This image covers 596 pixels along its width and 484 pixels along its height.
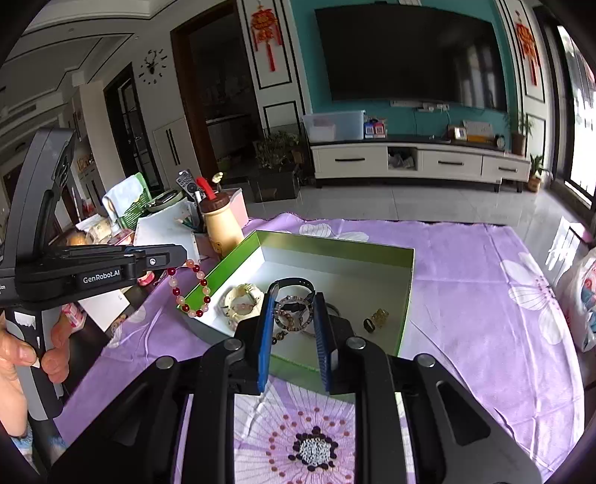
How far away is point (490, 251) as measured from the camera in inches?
13.67

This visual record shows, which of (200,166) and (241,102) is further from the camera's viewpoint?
(241,102)

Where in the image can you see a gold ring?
(379, 316)

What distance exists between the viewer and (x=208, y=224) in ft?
1.40

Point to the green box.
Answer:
(406, 294)

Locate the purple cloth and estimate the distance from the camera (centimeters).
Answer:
(466, 297), 28.3 centimeters

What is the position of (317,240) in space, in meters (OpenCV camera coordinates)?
(0.030, -0.003, 0.364)

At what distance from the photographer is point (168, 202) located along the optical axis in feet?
1.74

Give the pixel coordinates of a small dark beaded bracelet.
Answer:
[292,314]

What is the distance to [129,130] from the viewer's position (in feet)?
8.98

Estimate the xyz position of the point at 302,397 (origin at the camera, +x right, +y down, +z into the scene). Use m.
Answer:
(0.005, 0.179, 0.221)

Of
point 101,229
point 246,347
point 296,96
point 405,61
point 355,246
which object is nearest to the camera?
point 246,347

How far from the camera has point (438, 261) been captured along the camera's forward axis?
0.36 m

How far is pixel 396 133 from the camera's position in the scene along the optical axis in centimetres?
173.1

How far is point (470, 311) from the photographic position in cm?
26.0

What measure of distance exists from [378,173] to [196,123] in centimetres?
209.5

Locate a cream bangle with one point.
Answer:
(241, 301)

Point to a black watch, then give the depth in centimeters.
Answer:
(294,285), 37.0 centimeters

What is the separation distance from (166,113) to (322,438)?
10.189ft

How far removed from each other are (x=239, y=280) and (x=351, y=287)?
0.19 meters

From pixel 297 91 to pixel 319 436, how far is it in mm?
2191

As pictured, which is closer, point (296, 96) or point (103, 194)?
point (296, 96)

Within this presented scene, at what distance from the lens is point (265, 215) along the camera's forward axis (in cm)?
168.7
